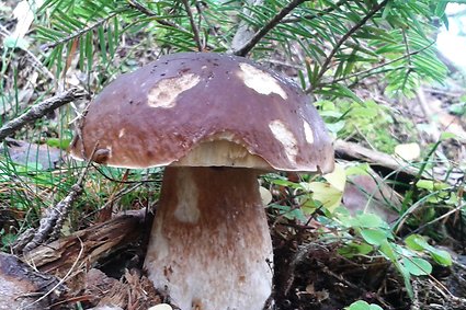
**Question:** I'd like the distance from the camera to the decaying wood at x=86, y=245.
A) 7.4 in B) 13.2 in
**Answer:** B) 13.2 in

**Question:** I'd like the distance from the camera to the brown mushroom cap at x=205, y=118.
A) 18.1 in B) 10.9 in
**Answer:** B) 10.9 in

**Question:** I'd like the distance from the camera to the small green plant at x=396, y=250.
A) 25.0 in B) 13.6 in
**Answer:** B) 13.6 in

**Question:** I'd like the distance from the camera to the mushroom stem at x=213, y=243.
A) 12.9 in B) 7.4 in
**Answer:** A) 12.9 in

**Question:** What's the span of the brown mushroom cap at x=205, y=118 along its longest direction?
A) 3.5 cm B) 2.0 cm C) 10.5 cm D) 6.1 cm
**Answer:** C) 10.5 cm

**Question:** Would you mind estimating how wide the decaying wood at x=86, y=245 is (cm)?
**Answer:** 1.8 cm

